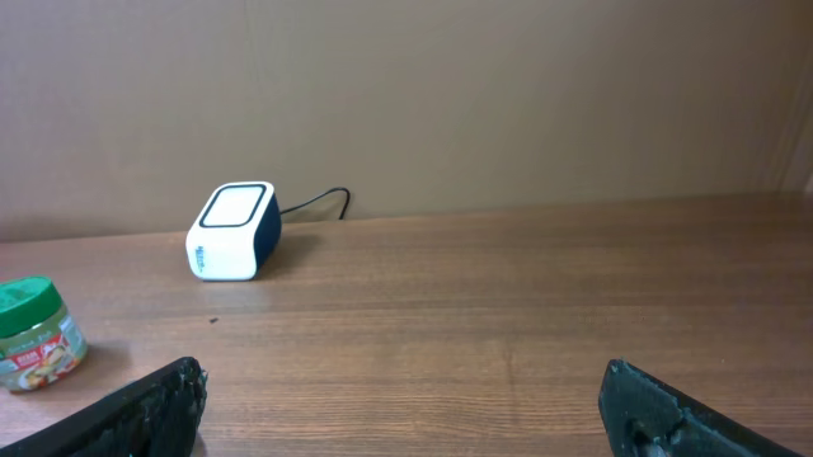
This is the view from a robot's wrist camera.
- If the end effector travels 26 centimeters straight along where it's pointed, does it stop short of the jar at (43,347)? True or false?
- False
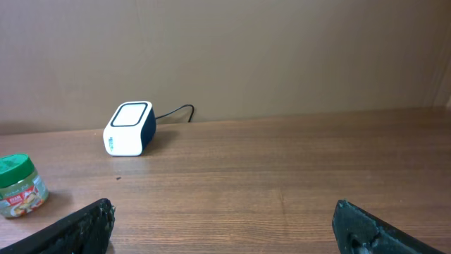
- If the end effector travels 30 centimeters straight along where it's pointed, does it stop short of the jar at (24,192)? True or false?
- False
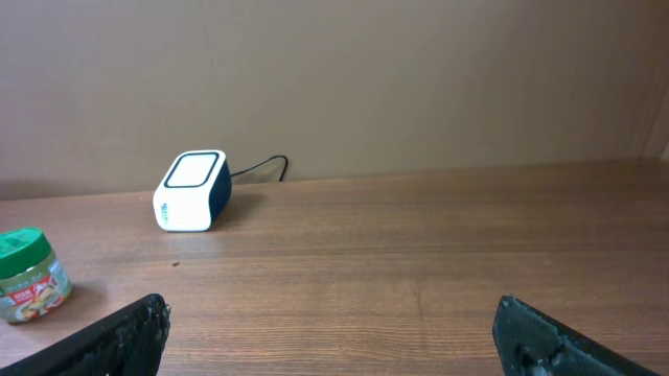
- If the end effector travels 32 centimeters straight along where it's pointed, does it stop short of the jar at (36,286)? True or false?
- False
